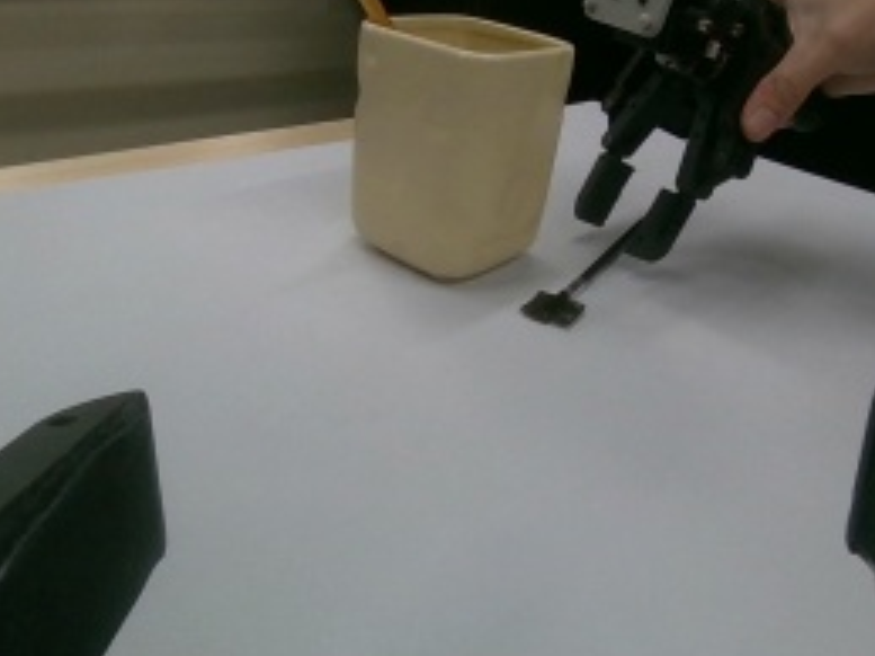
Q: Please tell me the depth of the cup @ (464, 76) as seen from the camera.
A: 31 centimeters
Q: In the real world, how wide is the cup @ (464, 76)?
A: 10 centimeters
